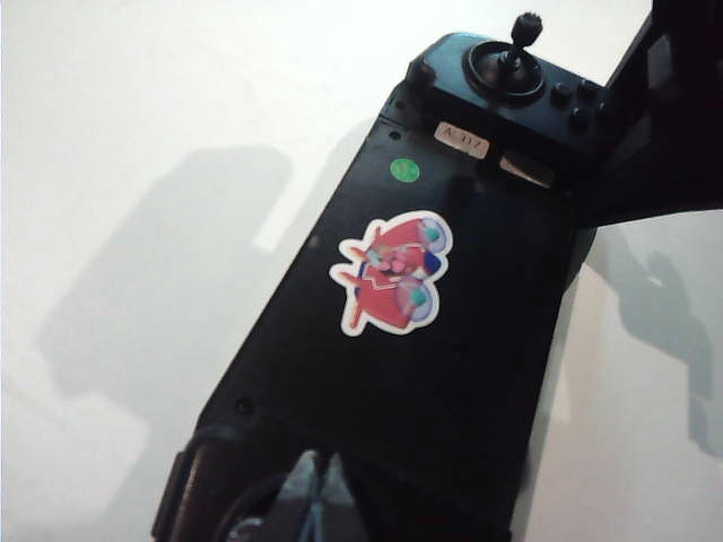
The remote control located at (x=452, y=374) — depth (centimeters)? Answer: 14.1
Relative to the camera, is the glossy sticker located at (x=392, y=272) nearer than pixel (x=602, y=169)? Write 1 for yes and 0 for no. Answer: 1
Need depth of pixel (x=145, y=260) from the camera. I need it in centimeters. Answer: 16.3
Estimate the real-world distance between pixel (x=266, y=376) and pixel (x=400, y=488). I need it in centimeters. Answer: 4.2
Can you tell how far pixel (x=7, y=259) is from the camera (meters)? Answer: 0.151
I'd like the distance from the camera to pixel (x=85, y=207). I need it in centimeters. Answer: 16.4
